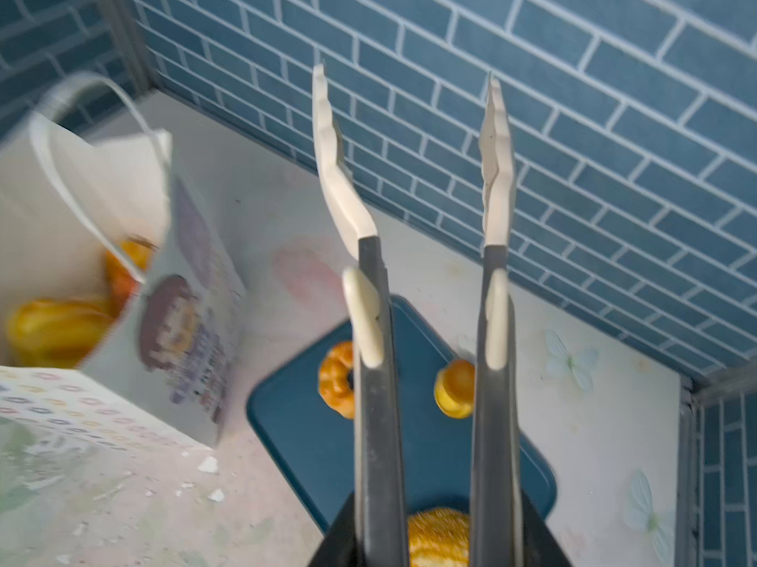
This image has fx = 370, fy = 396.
<question>so is the yellow bun at (439, 529) left of the tool tip or what
(A) No (B) Yes</question>
<answer>(A)</answer>
<question>Lateral offset, tool tip to the dark blue tray at (305, 434)?
(A) 16.3 centimetres left (B) 16.3 centimetres right</question>
<answer>(A)</answer>
<question>Robot, how far forward along the approach axis is the yellow bun at (439, 529) from your fingertips?
(A) 20.3 centimetres (B) 43.9 centimetres</question>
<answer>(A)</answer>
<question>If I'm looking through this camera, how far away is the dark blue tray at (305, 434)?
(A) 7.1 centimetres (B) 48.4 centimetres (C) 25.5 centimetres (D) 13.5 centimetres</question>
<answer>(B)</answer>
